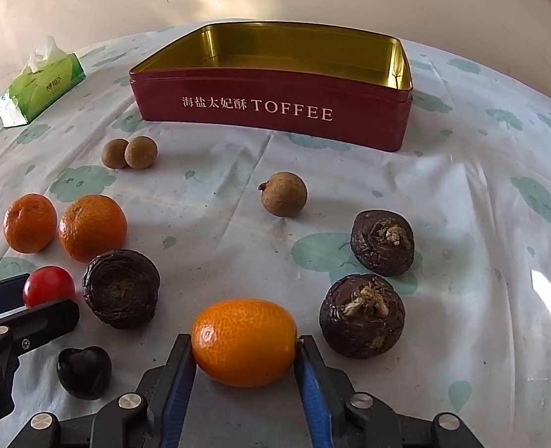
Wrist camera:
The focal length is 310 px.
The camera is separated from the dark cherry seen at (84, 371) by 0.10 m.
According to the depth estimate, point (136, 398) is 0.07 m from the camera.
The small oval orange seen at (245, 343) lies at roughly 0.10 m from the camera.
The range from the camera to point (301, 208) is 0.18 m.
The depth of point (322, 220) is 0.17 m.
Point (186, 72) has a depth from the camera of 0.21 m.
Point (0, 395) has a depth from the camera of 0.06 m.
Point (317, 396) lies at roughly 0.08 m from the camera.
